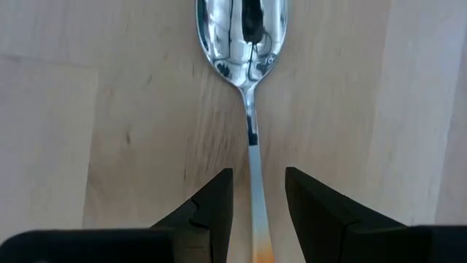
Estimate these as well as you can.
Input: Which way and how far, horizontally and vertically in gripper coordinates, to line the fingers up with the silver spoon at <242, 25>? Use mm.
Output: left: 7, then up: 65
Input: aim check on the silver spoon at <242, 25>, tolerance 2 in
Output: no
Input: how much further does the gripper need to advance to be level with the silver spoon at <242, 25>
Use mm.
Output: 24
